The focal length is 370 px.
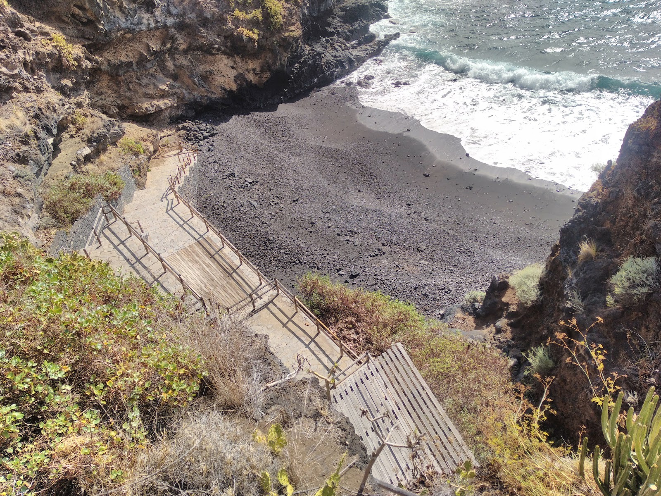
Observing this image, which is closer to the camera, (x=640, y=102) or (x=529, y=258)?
(x=529, y=258)

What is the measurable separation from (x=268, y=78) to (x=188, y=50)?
5667mm

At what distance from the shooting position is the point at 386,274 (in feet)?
48.8

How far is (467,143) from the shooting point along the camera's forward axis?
2205 cm

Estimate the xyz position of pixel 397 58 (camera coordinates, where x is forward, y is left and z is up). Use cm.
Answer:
(3178, -578, 1641)

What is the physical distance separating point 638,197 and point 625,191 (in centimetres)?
53

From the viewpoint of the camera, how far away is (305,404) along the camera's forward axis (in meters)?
6.34

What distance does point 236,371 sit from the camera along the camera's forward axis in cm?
573

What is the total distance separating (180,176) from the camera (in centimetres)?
1686

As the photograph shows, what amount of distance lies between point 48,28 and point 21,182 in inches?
331

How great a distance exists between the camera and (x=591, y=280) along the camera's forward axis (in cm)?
838

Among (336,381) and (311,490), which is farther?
(336,381)

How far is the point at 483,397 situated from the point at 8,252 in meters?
9.67

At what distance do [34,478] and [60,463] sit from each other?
0.27 meters

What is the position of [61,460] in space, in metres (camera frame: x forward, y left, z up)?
(3.97, 2.91, -2.30)

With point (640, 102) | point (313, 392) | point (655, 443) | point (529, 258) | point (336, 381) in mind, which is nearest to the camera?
point (655, 443)

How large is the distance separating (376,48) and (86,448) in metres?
35.2

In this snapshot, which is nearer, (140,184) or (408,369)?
(408,369)

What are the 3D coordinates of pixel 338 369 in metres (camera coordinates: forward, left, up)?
(9.71, -0.20, -3.21)

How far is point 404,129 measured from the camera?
23219 mm

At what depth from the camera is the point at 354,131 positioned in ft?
75.8

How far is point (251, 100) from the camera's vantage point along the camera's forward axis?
25.0m

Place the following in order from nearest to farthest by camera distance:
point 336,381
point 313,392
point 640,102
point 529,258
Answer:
point 313,392
point 336,381
point 529,258
point 640,102
